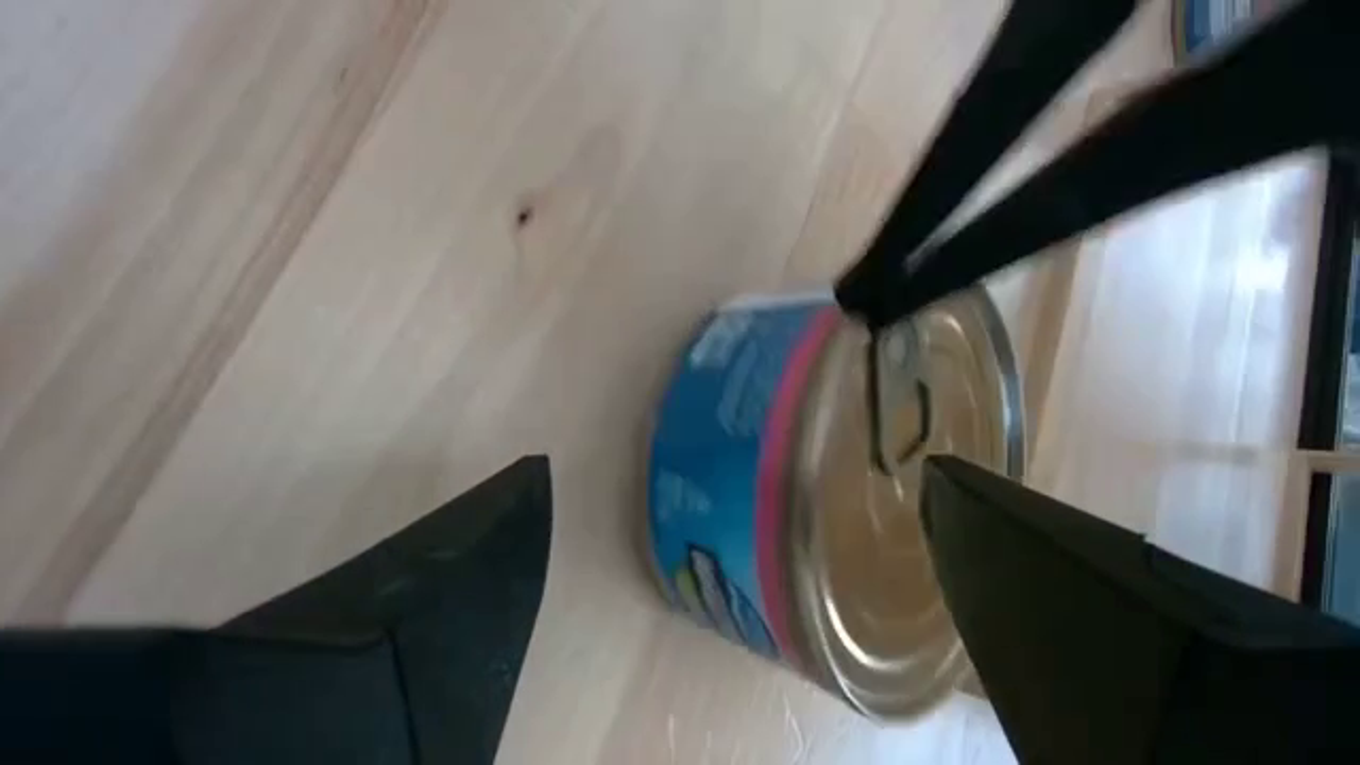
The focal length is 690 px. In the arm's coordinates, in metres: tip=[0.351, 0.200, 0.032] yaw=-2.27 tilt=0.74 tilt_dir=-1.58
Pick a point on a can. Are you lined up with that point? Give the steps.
Can: pixel (787, 540)
Going straight down, the gripper lands at: (663, 488)
Error right in the picture ≈ 0.007 m
Error up in the picture ≈ -0.007 m
Picture right, in the arm's axes = (cos(yaw), sin(yaw)) = (cos(-2.27), sin(-2.27)) = (-0.644, -0.765)
Picture up, in the arm's axes = (-sin(yaw), cos(yaw)) = (0.765, -0.644)
Move = error right · picture right + error up · picture up = 0.007 · (-0.644, -0.765) + (-0.007) · (0.765, -0.644) = (-0.010, -0.001) m
New position = tip + move = (0.351, 0.200) + (-0.010, -0.001) = (0.341, 0.199) m
Distance to move = √((-0.010)² + (-0.001)²) = 0.010 m
Lined up (within 0.02 m)? 0.010 < 0.02, so yes
